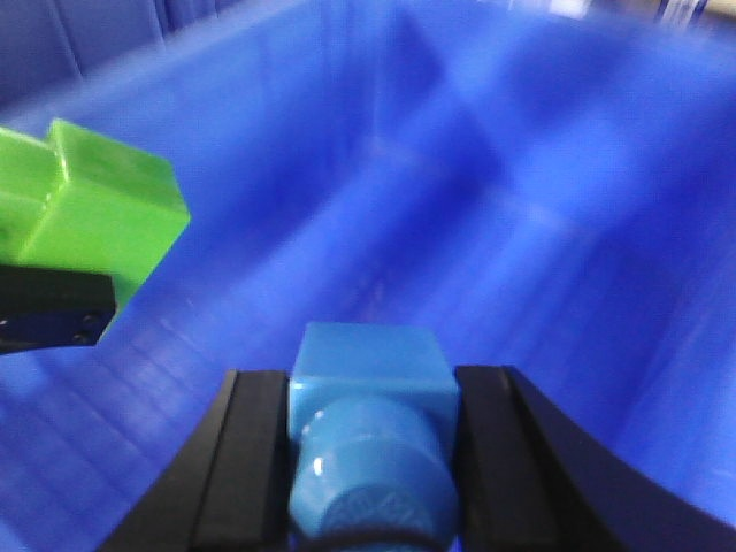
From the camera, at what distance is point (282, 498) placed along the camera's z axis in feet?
0.286

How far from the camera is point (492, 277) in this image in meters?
0.414

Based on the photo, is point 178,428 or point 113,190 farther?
point 178,428

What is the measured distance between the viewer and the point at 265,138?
1.331 ft

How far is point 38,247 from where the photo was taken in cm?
15.4

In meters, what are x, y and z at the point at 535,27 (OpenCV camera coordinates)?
(0.115, -0.156, 0.388)

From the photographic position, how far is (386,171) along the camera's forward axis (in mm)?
494

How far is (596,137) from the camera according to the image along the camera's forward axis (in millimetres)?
409

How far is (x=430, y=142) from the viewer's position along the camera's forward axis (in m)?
0.491

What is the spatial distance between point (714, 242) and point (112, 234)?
1.235 ft

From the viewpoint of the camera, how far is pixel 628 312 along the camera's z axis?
393 millimetres

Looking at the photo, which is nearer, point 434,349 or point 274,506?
point 274,506

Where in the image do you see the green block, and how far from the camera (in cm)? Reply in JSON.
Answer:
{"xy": [98, 201], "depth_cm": 15.3}

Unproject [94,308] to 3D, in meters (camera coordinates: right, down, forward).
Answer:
(-0.078, 0.014, 0.166)

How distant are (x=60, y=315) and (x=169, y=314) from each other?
229mm

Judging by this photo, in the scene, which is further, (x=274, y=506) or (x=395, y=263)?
(x=395, y=263)

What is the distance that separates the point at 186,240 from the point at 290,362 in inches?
4.44

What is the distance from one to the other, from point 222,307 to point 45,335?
9.01 inches
